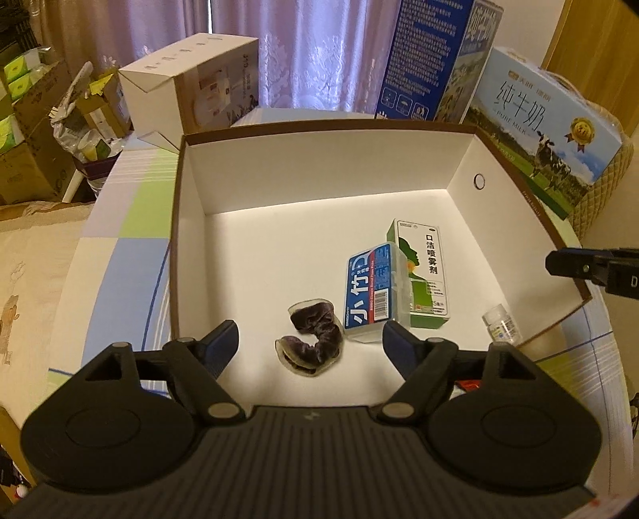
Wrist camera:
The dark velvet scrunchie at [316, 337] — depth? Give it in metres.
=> 0.263 metres
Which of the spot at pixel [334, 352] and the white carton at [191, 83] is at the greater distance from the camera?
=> the white carton at [191, 83]
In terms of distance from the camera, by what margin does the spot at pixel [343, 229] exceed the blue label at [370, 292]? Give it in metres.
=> 0.090 metres
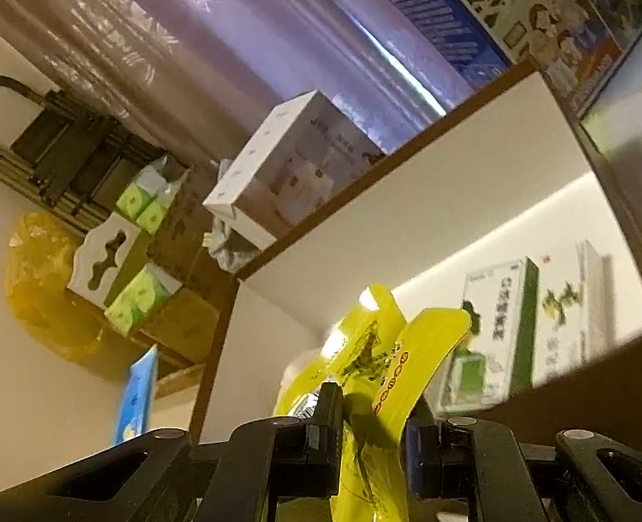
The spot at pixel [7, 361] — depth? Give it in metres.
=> 1.547 metres
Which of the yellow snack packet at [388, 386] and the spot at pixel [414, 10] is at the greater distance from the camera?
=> the spot at pixel [414, 10]
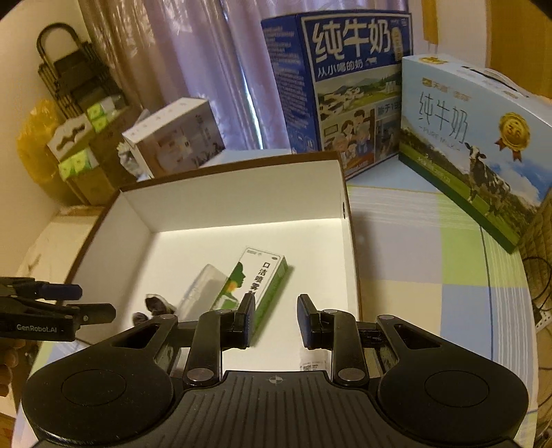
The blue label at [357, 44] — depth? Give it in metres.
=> 0.265 metres
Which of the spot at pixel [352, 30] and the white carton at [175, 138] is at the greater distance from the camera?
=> the white carton at [175, 138]
